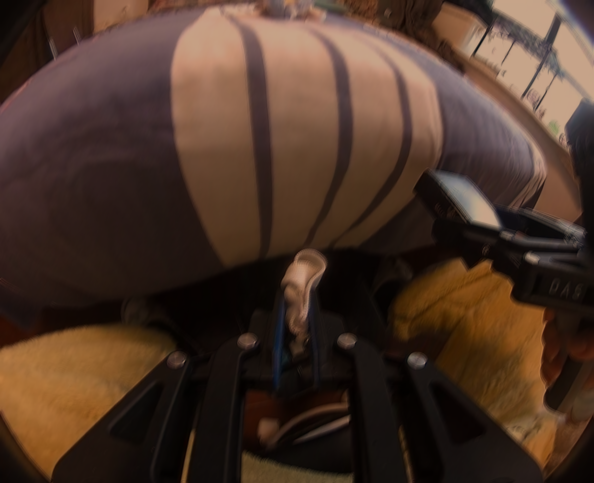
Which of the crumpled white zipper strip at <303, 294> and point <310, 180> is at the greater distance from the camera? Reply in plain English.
Farther: point <310, 180>
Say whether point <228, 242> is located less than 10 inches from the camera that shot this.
yes
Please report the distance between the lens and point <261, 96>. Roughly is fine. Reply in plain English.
Somewhere near 4 inches.
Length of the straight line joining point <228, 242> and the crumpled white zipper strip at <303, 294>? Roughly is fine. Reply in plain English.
approx 4 inches
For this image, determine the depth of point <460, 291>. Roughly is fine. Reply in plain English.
Close to 13 inches.
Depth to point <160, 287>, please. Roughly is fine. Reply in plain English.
10 inches, roughly.
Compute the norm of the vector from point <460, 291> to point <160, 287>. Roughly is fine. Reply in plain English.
Just about 18 inches.
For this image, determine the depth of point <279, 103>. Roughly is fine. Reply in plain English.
Depth: 4 inches.
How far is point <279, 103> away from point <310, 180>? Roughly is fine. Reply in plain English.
Around 2 inches.
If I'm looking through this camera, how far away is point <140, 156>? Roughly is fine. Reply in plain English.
4 inches from the camera.
